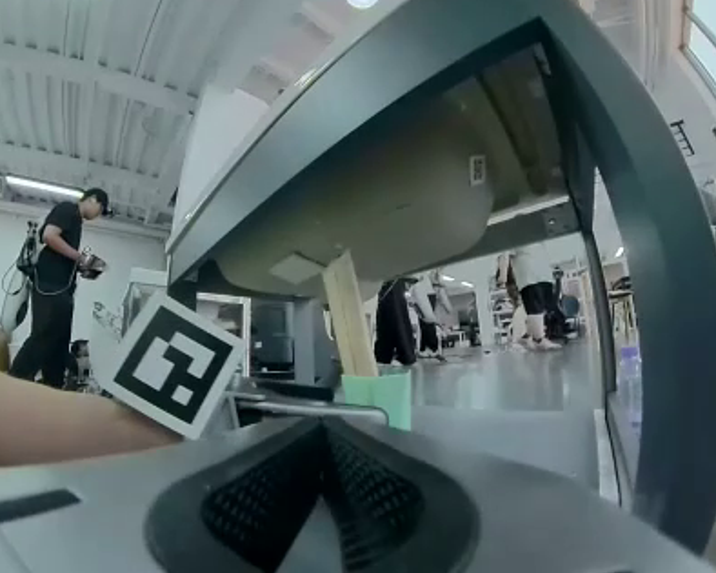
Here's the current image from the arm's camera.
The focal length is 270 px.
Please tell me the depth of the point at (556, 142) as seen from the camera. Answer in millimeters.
266 millimeters
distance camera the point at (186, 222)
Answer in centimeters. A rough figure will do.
41 centimeters
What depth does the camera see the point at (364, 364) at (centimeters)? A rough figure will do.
23 centimeters
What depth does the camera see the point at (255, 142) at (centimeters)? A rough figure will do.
25 centimeters
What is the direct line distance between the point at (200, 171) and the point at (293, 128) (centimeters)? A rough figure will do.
192 centimeters
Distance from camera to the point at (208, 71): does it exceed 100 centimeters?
yes
